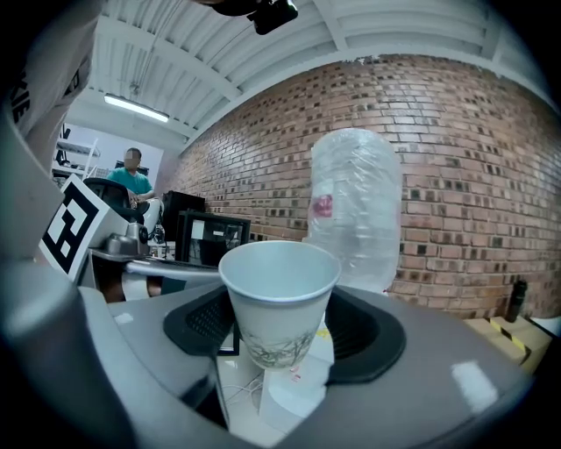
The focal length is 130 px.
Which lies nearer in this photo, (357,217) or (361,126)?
(357,217)

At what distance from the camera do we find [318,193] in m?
0.32

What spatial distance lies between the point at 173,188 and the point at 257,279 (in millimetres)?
3332

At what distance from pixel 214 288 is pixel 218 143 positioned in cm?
176.9

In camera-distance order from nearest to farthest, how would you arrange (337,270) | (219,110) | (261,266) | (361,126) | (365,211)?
(337,270), (261,266), (365,211), (361,126), (219,110)

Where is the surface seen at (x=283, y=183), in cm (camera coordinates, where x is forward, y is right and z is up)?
(80.0, 1.2, 24.2)

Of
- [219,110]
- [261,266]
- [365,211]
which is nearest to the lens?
[261,266]

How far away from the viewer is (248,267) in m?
0.09

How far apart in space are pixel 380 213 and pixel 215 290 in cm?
29.8

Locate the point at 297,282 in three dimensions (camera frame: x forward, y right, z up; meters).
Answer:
(0.092, 0.012, -0.044)

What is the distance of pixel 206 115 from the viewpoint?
1.82m

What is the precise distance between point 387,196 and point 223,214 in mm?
1164

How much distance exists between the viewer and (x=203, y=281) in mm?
88

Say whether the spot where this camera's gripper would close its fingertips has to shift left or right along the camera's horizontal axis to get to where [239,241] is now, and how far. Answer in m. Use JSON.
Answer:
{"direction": "left", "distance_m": 0.236}

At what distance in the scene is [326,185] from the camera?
11.66 inches

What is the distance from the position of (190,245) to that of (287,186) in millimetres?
661

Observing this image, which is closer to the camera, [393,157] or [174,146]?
[393,157]

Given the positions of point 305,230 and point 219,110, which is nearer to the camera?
point 305,230

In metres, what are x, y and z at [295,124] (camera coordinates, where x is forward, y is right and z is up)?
(0.787, 0.097, 0.672)

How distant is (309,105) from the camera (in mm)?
737

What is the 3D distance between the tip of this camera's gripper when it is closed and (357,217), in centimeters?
22.1

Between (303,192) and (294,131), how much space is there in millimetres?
458

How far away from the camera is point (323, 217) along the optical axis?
0.29 meters

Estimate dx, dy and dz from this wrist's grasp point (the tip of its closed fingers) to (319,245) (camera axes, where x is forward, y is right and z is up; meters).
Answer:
(0.191, 0.094, -0.001)

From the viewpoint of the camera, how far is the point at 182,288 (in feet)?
0.26

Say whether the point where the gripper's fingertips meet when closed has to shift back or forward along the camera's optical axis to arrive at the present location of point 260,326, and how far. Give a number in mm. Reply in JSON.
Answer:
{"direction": "back", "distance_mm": 50}

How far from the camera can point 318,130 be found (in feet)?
2.28
